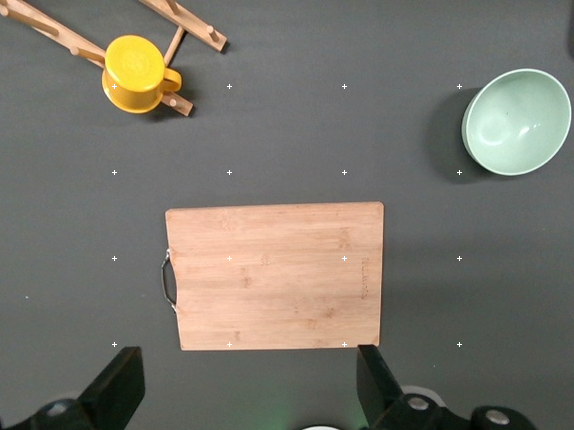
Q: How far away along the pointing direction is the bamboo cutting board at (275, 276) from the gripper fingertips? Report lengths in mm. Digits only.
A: 413
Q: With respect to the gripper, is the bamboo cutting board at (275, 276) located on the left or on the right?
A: right
